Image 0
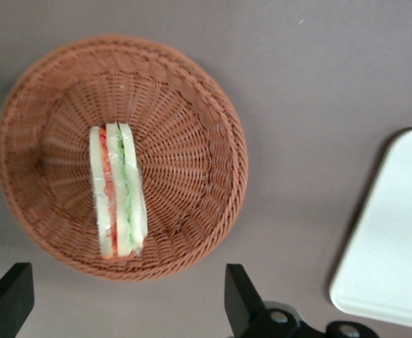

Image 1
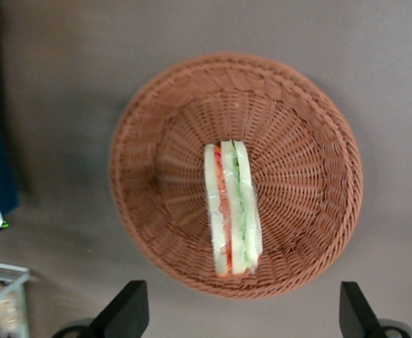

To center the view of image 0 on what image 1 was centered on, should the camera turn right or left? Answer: left
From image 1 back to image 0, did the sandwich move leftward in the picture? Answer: yes
